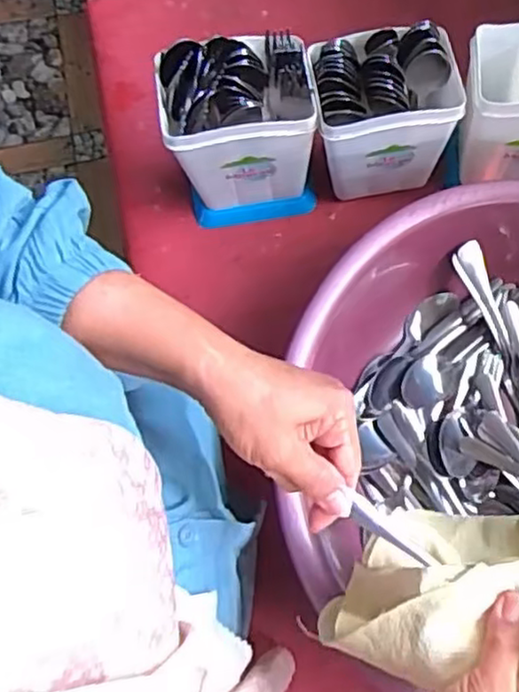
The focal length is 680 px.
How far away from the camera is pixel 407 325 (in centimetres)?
62.7

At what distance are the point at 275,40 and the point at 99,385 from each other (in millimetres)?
334

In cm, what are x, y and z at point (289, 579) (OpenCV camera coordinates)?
(3.1, 18.1, 59.6)

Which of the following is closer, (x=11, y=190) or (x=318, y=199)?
(x=11, y=190)

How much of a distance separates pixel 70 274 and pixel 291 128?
22.8 cm

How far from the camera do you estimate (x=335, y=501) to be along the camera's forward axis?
0.38 m

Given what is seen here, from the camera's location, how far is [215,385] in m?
0.37

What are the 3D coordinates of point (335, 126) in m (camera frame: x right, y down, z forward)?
(0.062, -0.178, 0.521)

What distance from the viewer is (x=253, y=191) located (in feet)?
2.11

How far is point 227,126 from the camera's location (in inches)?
20.21

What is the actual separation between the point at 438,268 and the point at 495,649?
1.059 feet

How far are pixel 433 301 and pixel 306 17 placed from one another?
384 mm

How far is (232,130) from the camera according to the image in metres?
0.52

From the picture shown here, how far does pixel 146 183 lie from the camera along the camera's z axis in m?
0.69

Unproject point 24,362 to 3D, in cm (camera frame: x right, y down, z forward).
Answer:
(-9.2, 0.3, 30.3)

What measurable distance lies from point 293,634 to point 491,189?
392mm

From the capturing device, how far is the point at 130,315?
0.38 metres

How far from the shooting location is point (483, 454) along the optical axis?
23.25 inches

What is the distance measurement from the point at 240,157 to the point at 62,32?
1211mm
